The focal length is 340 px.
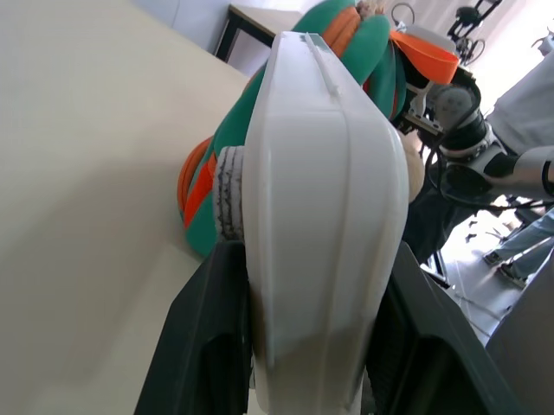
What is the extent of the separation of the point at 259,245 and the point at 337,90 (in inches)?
1.66

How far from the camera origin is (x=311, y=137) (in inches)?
2.46

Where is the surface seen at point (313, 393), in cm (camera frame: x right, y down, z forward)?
(0.8, 4.2, 7.7)

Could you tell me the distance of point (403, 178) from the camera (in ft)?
0.200

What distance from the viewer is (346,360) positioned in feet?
0.230

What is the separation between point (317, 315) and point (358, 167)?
0.093ft

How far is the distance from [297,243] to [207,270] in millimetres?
21

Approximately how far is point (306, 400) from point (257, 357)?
1.8 centimetres

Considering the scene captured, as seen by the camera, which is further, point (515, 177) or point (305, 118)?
point (515, 177)

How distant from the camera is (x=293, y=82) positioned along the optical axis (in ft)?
0.284

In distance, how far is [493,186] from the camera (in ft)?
1.385

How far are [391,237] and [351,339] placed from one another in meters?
0.023

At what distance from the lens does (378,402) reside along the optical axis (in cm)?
6.6

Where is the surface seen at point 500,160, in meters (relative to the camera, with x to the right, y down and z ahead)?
(0.275, -0.060, 0.414)

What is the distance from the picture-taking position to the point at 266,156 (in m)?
0.061

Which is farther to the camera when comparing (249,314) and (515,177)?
(515,177)

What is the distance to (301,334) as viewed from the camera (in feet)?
0.215

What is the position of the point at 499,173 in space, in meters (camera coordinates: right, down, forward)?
(0.272, -0.044, 0.412)

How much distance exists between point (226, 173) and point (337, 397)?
57 mm

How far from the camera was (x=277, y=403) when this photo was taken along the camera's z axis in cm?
7.9
